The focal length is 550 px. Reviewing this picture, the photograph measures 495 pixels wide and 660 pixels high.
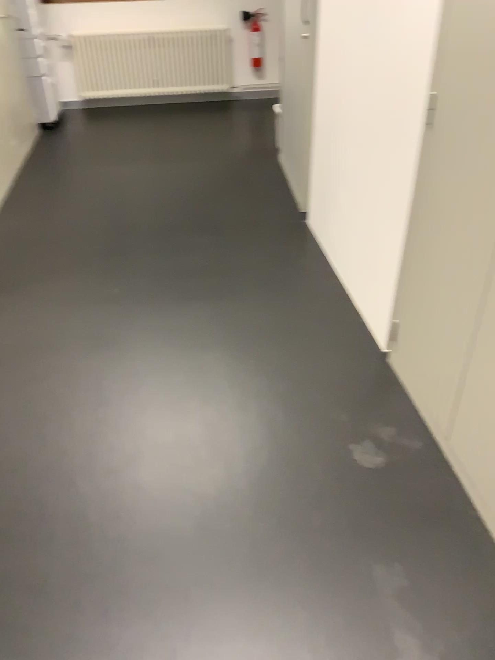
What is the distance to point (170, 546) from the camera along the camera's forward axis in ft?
4.99

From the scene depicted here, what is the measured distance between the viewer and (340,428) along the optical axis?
1.88m

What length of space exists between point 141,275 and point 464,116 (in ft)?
5.70

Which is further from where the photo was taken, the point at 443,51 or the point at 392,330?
the point at 392,330

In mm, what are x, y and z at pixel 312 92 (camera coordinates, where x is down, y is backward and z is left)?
(-1210, -2900, -345)

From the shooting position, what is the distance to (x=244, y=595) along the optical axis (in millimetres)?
1400

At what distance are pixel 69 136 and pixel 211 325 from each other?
328 cm

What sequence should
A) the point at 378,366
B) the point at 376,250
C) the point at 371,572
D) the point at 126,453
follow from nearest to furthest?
the point at 371,572, the point at 126,453, the point at 378,366, the point at 376,250

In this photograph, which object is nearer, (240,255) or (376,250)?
(376,250)

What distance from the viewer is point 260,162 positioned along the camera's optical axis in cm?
414

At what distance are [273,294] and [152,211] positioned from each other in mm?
1237

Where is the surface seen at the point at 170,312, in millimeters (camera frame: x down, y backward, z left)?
(-50, -2508, 347)

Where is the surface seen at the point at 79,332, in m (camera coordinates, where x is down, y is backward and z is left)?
(0.04, -2.38, 0.72)

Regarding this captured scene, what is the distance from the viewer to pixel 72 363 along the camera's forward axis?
2.20 m

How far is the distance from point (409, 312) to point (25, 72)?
3.67m

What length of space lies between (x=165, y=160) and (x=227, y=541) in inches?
132

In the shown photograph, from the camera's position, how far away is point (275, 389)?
6.72ft

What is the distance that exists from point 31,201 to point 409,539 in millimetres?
3157

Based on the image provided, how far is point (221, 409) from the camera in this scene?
6.45 ft

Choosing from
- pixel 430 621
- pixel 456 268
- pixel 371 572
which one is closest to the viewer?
pixel 430 621

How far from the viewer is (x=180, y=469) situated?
1745 mm

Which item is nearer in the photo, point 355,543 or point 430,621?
point 430,621

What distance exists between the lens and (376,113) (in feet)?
7.19
